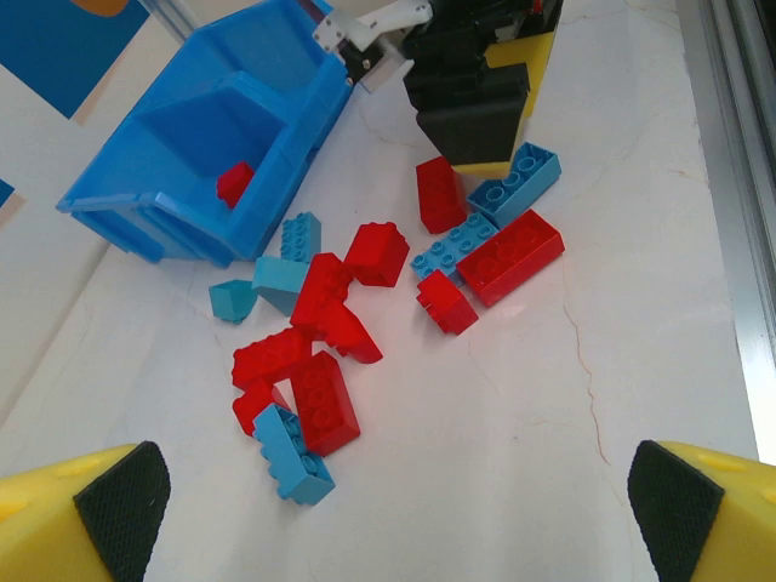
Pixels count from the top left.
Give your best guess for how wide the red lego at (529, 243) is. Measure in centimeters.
Approximately 3.6 cm.
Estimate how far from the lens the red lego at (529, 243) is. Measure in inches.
Approximately 12.0 in.
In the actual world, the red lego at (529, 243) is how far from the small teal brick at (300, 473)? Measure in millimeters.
Approximately 201 mm.
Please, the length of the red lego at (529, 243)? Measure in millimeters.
Approximately 64 mm.
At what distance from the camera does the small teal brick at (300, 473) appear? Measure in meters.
Approximately 0.284 m.
